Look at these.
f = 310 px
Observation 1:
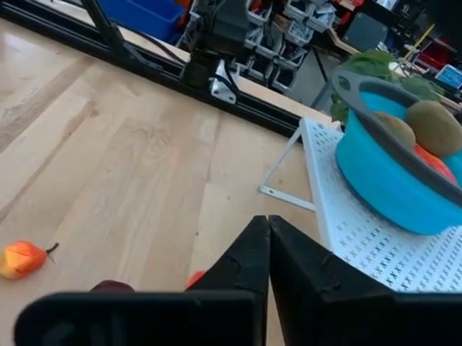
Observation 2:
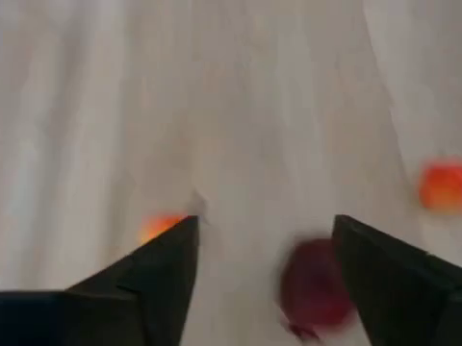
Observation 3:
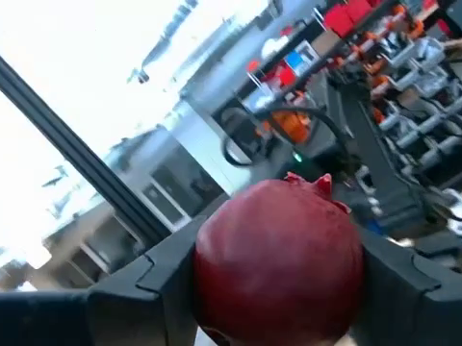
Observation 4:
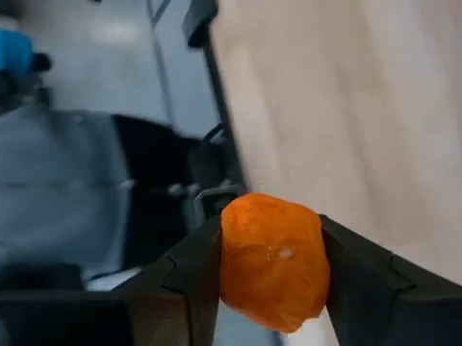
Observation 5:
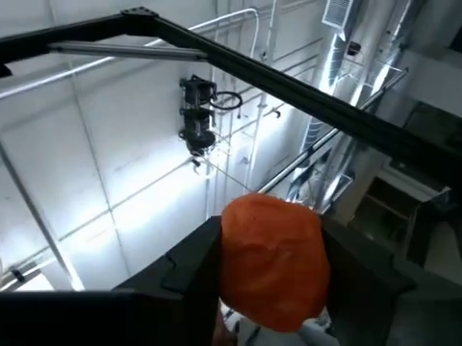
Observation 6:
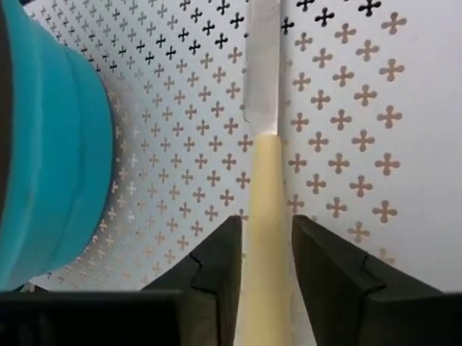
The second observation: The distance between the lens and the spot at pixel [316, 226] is 7.4 inches.
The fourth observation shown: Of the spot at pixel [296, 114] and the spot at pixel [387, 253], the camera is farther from the spot at pixel [296, 114].
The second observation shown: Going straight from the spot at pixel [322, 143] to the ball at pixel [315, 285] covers 3.5 inches.
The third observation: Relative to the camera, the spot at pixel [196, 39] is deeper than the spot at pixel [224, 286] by 162.4 inches.
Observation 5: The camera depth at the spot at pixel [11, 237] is 81.1 inches.
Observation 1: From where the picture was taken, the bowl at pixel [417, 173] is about 9.5 inches away.
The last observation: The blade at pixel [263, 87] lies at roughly 5.0 inches from the camera.
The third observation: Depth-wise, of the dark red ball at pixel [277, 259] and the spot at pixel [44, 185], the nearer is the dark red ball at pixel [277, 259].
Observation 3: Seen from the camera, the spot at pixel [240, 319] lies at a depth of 2.8 inches.
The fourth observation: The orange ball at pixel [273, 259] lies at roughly 3.4 inches from the camera.
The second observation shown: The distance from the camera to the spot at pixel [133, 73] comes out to 9.7 inches.
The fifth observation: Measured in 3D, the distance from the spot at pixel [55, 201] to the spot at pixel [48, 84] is 32.2 inches.
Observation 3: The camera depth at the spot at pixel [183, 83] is 173.7 inches.
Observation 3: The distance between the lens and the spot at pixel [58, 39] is 142.1 inches.
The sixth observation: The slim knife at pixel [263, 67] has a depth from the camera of 5.0 inches.
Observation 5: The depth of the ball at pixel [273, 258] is 3.5 inches.
